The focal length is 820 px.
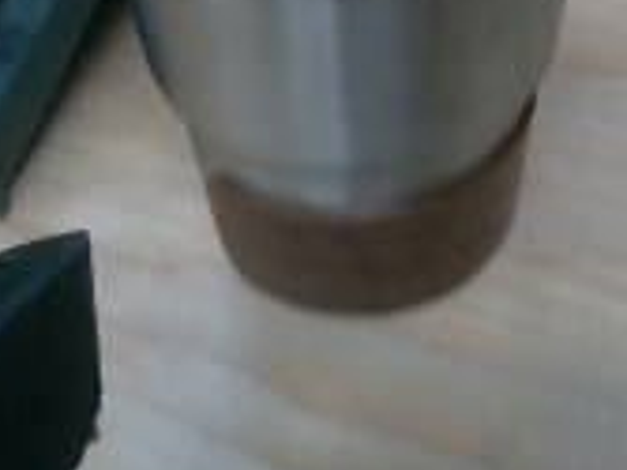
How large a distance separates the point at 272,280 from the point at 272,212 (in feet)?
0.073

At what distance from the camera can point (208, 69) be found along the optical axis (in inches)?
4.48

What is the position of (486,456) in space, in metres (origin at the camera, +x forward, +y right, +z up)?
(0.140, 0.030, -0.038)

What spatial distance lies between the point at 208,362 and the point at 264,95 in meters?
0.062

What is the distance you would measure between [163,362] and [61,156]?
0.063 meters

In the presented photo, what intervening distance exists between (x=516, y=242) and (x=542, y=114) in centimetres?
3.8

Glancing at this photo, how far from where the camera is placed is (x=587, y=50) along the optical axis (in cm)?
20.0

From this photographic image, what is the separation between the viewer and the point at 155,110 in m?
0.199

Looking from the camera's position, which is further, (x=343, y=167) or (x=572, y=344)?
(x=572, y=344)

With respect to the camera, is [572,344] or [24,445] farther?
[572,344]

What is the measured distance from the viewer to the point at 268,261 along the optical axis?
0.152 m

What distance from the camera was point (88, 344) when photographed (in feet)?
0.288

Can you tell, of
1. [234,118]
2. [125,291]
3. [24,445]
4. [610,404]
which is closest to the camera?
[24,445]

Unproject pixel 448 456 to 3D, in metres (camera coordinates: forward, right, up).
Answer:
(0.140, 0.024, -0.038)

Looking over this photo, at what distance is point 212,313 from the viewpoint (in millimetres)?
162

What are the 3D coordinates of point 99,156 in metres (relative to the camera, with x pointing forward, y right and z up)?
(0.191, -0.049, 0.018)

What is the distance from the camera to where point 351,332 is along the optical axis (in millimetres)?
157

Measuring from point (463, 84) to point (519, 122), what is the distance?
0.033 metres

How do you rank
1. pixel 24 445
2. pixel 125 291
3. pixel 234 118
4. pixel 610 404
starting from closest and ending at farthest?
1. pixel 24 445
2. pixel 234 118
3. pixel 610 404
4. pixel 125 291

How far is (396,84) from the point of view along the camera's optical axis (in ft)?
0.360

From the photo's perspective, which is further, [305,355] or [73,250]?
[305,355]

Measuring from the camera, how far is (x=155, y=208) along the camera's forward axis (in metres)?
0.180
